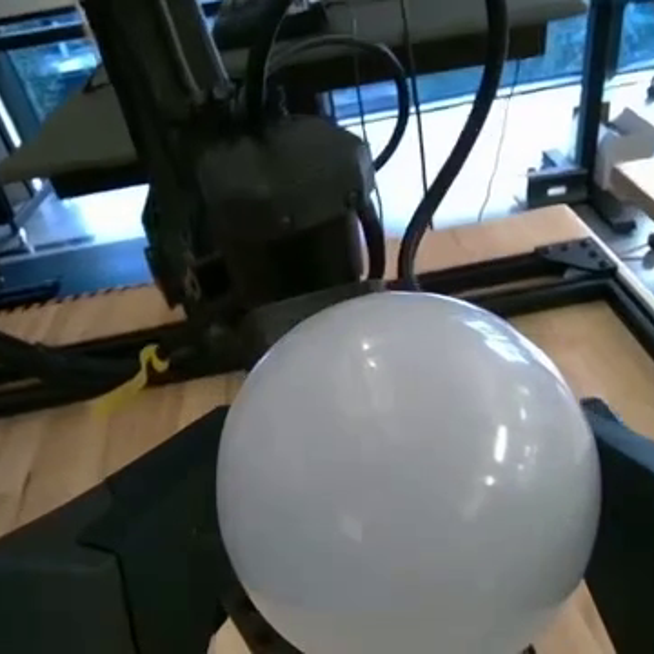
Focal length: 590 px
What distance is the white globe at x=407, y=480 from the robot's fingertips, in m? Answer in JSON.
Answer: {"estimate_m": 0.036}
